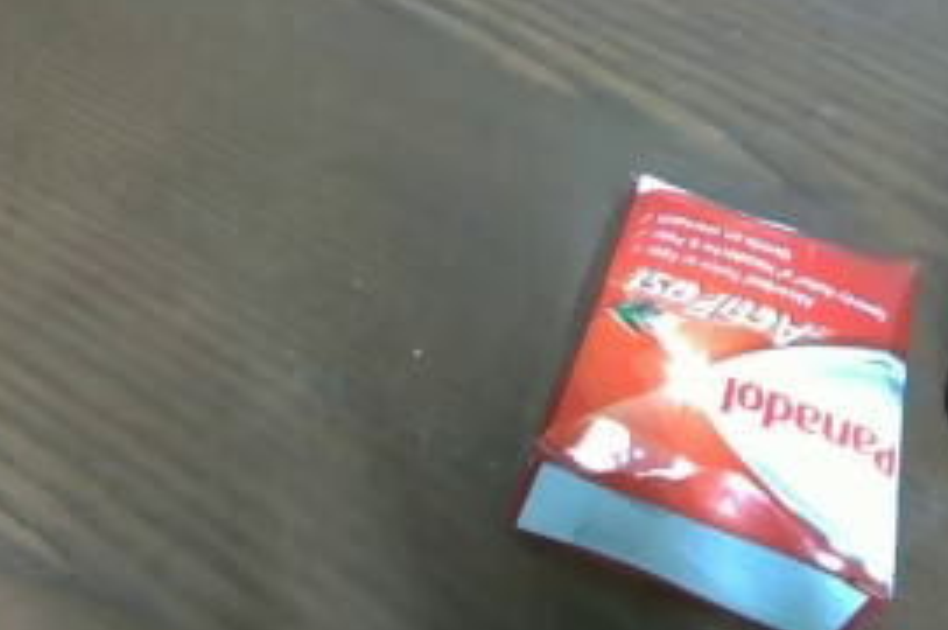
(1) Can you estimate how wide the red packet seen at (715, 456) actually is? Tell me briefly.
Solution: About 6.7 centimeters.
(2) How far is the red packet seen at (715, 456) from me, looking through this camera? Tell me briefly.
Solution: Roughly 22.0 centimeters from the viewpoint.
